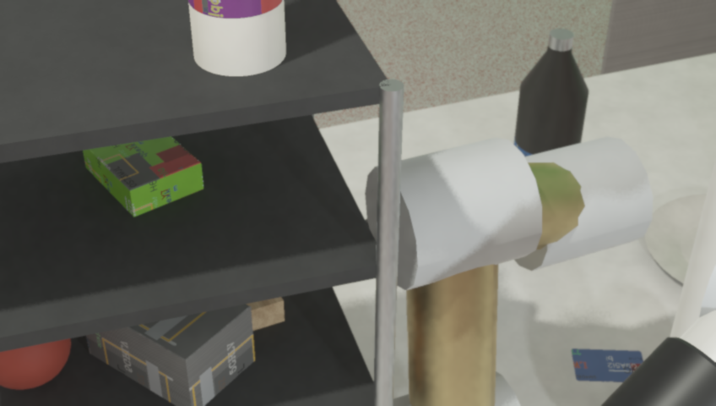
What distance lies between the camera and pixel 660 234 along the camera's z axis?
146.8cm

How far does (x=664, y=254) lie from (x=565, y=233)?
0.575 metres

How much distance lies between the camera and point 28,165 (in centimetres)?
83.9

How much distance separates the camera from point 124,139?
2.049 ft

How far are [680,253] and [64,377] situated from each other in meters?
0.909

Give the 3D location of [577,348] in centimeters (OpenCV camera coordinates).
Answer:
(27.1, 18.0, 130.4)

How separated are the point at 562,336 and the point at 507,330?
7.0cm

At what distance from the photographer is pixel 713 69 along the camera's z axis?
1.870 m

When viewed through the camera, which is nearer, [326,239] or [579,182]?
[326,239]

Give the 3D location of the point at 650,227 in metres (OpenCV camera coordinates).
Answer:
(0.410, 0.034, 1.475)

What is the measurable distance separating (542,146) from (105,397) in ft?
2.361

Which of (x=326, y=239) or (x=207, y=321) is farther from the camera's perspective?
(x=207, y=321)

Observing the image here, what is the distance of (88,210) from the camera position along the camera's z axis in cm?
79.2

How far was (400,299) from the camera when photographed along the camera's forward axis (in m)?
1.377

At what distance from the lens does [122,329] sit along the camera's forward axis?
81.7 centimetres

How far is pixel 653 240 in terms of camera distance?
145.4cm
